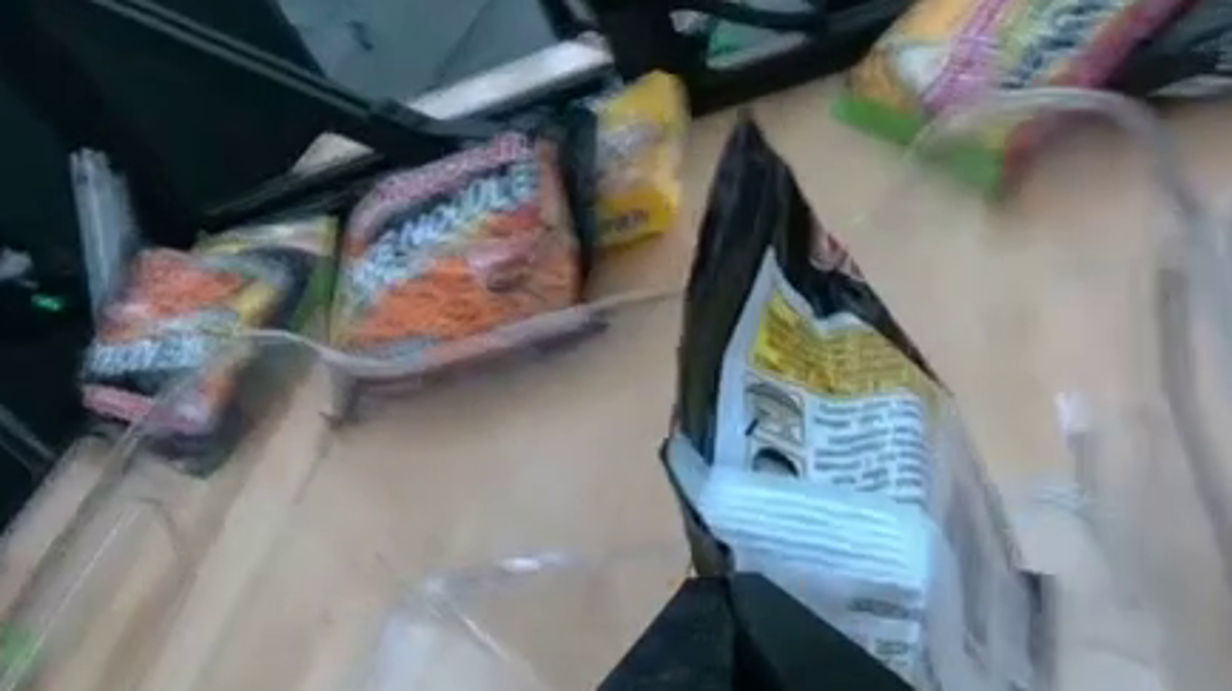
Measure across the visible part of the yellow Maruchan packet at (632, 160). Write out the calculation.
Real size ≈ 3.8 cm
Edge pixels: (598, 162), (680, 158)
Apparent size = √((680 − 598)² + (162 − 158)²) = 82 px
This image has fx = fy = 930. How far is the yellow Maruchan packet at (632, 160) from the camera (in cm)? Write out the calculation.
Depth = focal length × real size / apparent size = 930 × 3.8 / 82 = 43.1 cm
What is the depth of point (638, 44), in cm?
46.7
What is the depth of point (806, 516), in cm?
11.9
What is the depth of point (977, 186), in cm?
34.0
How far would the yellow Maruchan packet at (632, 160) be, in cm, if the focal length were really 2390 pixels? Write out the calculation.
Depth = focal length × real size / apparent size = 2390 × 3.8 / 82 = 110.8 cm
